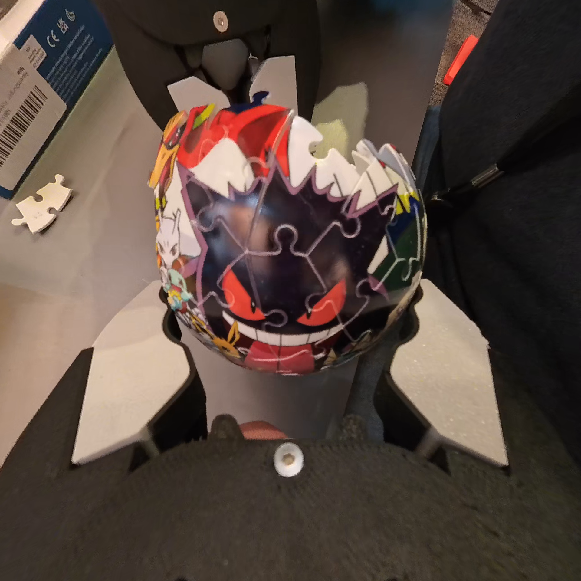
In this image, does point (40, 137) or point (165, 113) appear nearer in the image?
point (165, 113)

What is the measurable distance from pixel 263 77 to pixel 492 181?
14.7 centimetres

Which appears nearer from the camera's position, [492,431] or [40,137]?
[492,431]

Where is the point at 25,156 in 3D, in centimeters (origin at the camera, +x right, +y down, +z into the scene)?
(-18.7, -9.5, 17.3)

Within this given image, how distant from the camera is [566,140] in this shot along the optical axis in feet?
0.39

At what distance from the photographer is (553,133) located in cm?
12.3

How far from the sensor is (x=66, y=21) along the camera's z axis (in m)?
0.17

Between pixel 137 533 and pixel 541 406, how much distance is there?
21.9 cm

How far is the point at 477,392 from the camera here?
0.214 ft

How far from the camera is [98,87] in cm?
19.6

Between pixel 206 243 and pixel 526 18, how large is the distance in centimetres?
21.8

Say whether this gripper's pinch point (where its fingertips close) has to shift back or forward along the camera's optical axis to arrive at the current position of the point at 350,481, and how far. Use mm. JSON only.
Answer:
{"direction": "back", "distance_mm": 97}

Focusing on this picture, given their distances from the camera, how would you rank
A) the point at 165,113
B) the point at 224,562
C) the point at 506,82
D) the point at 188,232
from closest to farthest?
the point at 224,562 < the point at 188,232 < the point at 165,113 < the point at 506,82

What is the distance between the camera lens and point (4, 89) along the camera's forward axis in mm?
148

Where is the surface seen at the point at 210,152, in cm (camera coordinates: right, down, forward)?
(-2.2, -3.9, 6.8)

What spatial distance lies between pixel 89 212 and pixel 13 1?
0.12 metres

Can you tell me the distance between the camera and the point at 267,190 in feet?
0.21

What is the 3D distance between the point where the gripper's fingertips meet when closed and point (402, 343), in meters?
0.08

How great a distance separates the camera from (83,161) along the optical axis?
187mm

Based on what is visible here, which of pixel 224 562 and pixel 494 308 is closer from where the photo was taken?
pixel 224 562

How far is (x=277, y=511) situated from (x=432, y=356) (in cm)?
6.0

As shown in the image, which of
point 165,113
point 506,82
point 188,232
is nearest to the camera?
point 188,232

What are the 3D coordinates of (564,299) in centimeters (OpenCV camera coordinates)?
(14.2, 0.5, 12.6)

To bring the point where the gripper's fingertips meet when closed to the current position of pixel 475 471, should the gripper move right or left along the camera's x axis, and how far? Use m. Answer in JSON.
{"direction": "right", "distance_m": 0.038}

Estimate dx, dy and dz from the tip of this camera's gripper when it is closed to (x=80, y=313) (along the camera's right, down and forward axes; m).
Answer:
(-0.149, 0.027, 0.031)

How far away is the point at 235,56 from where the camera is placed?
126 millimetres

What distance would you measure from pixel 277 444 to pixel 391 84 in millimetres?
318
